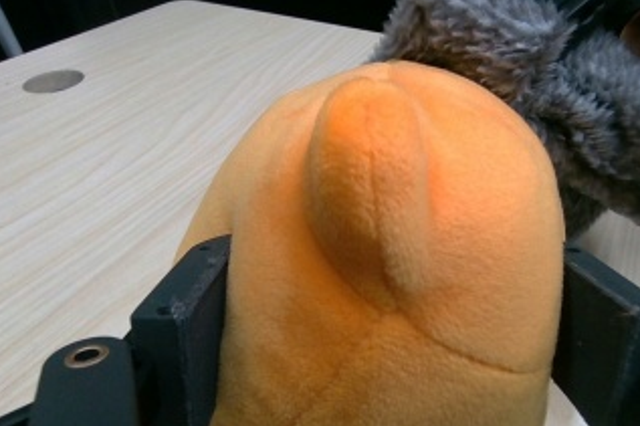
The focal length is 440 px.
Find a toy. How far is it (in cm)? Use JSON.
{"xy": [390, 255], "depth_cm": 6.7}
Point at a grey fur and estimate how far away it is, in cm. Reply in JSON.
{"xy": [582, 122], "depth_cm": 13.2}
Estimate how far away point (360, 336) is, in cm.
7.0
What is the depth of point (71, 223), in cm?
25.1
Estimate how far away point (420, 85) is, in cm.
8.1
